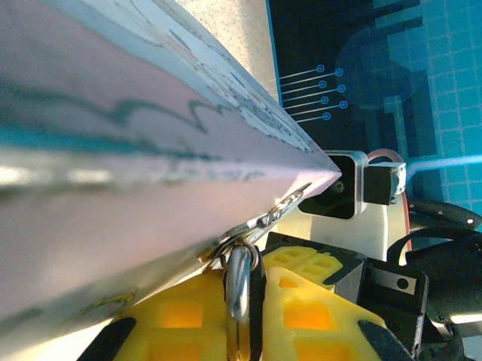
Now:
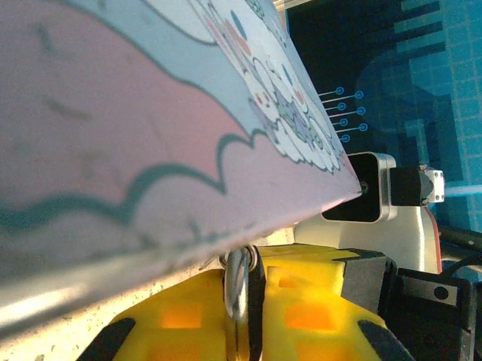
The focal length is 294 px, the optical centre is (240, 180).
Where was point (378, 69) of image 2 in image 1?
[357, 46]
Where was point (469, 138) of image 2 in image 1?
[443, 113]
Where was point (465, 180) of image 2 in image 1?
[439, 153]
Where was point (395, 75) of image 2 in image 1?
[373, 52]
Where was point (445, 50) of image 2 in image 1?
[422, 24]
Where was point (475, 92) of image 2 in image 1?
[450, 66]
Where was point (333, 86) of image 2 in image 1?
[314, 64]
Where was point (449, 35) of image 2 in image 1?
[426, 10]
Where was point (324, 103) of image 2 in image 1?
[305, 81]
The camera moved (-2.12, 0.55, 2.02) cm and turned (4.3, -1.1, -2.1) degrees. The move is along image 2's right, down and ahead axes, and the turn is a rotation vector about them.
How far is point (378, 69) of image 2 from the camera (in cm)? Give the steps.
In image 1: (357, 46)
Lens distortion: small
Corrected for the turn = (357, 46) rotated by (-4.3, 1.1, 2.1) degrees = (364, 75)
Parallax in x = 364 - 378 = -14 px
Pixels from centre = 364 - 240 = 124 px
Depth = (focal length * move right - pixels from centre * move ahead) / parallax = (294 * (-2.12) - 124 * 2.02) / (-14) = (-623.28 - 250.48) / (-14) = -873.76 / (-14) = 62.4 cm
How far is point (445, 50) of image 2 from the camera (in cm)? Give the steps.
In image 1: (422, 24)
Lens distortion: small
Corrected for the turn = (422, 24) rotated by (-4.3, 1.1, 2.1) degrees = (428, 56)
Parallax in x = 428 - 445 = -17 px
Pixels from centre = 428 - 240 = 188 px
Depth = (focal length * move right - pixels from centre * move ahead) / parallax = (294 * (-2.12) - 188 * 2.02) / (-17) = (-623.28 - 379.76) / (-17) = -1003.04 / (-17) = 59.0 cm
